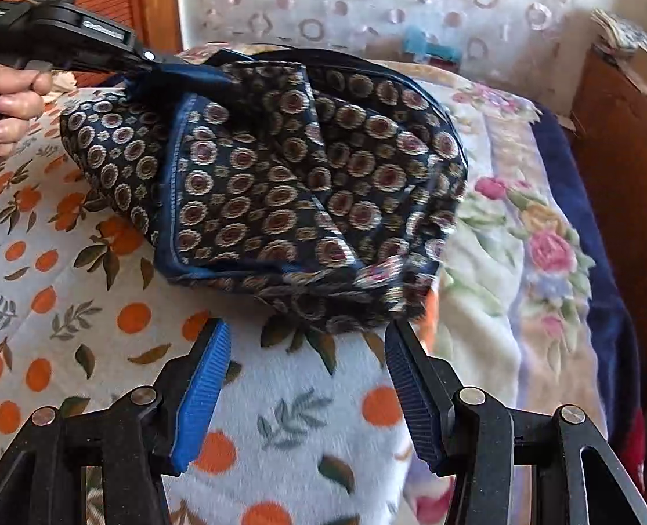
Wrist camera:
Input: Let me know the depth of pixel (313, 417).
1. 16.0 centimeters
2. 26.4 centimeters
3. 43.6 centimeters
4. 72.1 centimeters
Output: 1
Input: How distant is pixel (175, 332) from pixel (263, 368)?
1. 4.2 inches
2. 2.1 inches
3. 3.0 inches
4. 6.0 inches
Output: 2
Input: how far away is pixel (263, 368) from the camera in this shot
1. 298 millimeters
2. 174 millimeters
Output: 2
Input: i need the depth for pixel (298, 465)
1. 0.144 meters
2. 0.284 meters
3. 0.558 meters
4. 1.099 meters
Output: 1
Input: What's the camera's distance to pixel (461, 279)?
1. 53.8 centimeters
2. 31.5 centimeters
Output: 1
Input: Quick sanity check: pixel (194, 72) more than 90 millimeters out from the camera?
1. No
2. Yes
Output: 2
